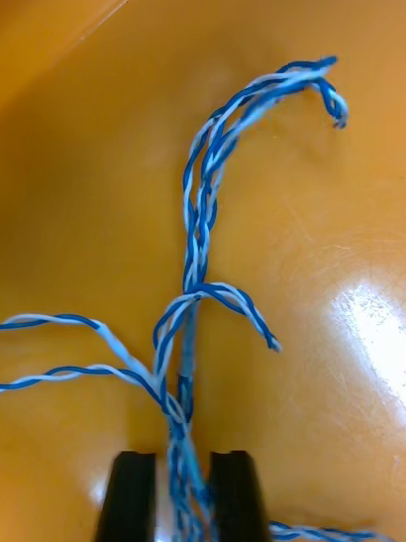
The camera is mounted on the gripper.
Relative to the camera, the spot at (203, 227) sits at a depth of 9.8 centimetres.
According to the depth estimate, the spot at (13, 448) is 10.9 centimetres from the camera.
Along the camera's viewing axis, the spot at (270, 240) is 10.1 centimetres out.
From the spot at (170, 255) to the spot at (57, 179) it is 3.3 centimetres.
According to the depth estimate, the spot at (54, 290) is 10.0 centimetres from the camera.
